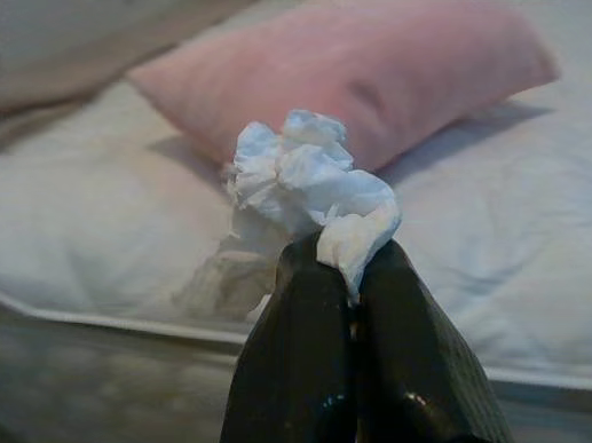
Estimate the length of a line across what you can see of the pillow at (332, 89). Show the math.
Physical size ≈ 37.1 cm
Endpoints: (193, 138), (526, 21)
Size in pixels = √((526 − 193)² + (138 − 21)²) = 353 px
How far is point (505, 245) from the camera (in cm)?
38.7
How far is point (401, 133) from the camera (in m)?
0.424
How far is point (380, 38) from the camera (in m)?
0.405
